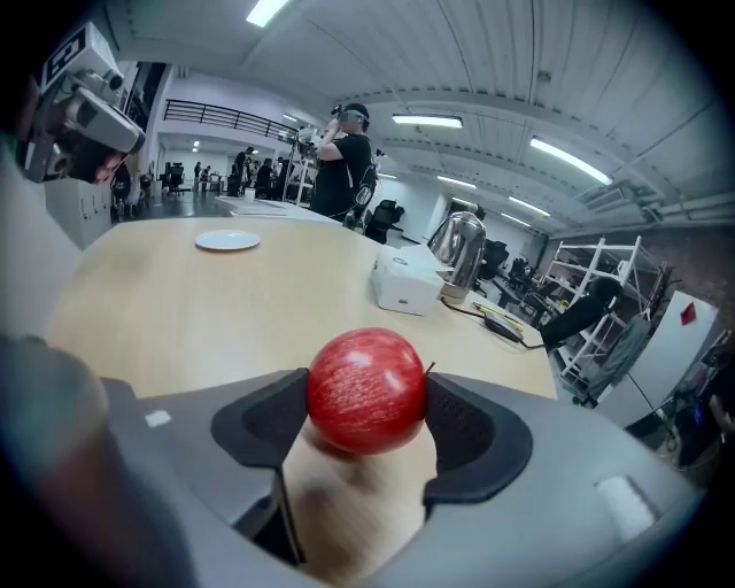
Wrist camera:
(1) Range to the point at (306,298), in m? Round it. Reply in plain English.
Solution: Maybe 0.25 meters.
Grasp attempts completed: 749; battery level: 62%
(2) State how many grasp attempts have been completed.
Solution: 749 grasp attempts have been completed.
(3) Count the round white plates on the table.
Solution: There is one round white plate on the table.
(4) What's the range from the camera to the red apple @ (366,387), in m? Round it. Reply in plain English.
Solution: I'd say 0.07 meters.
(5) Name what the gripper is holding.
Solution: A red apple.
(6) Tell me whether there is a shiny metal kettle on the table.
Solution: Yes, there is a shiny metal kettle on the table.
